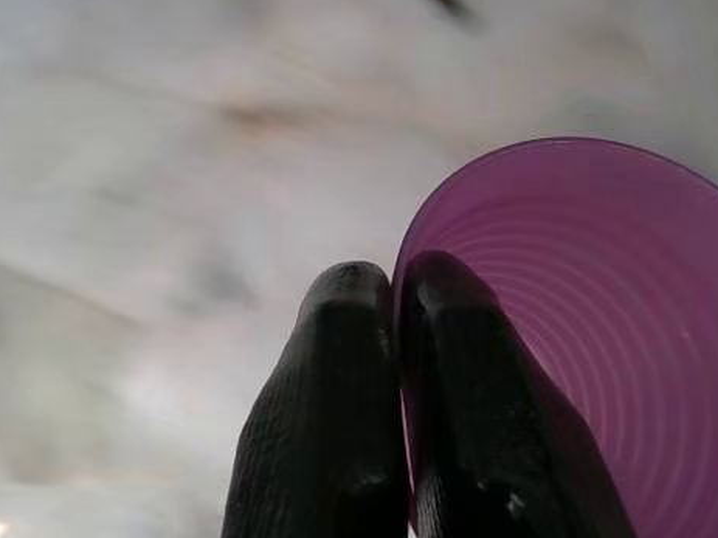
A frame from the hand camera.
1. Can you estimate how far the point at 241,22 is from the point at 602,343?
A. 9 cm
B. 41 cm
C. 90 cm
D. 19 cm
C. 90 cm
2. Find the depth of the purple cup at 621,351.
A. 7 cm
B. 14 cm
B. 14 cm
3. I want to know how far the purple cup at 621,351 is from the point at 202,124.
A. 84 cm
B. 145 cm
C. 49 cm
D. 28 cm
A. 84 cm
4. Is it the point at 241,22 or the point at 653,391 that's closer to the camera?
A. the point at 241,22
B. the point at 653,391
B. the point at 653,391
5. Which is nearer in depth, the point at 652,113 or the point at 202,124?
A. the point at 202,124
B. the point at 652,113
B. the point at 652,113
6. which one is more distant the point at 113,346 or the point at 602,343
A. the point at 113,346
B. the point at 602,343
A. the point at 113,346
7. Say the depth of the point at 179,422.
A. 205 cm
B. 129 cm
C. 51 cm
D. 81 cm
D. 81 cm
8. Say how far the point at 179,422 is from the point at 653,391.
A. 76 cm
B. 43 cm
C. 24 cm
A. 76 cm
